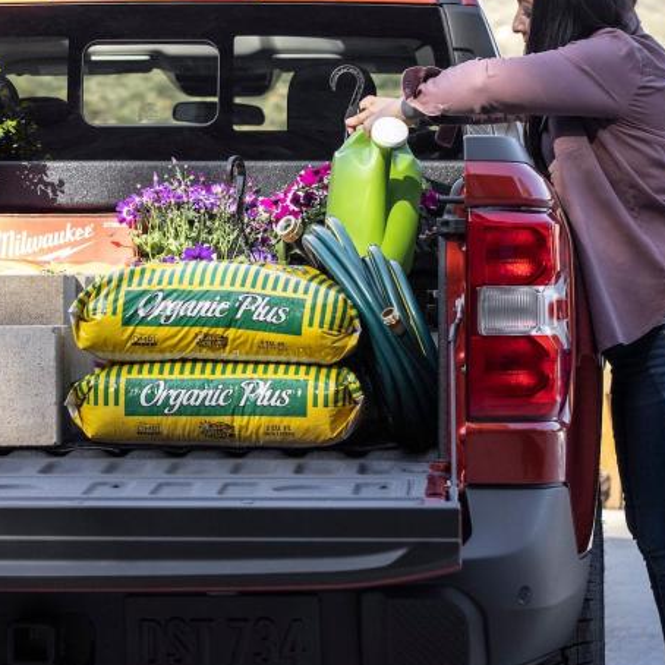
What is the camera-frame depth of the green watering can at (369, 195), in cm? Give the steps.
Opposite edges: (381, 117), (363, 255)
True size across the view ≈ 32.2 cm
Size in pixels = sqrt((381 - 363)^2 + (255 - 117)^2) = 139 px
Focal length ≈ 2030 px
Distance from the camera = focal length * true size / size in pixels = 2030 * 32.2 / 139 = 470.3 cm
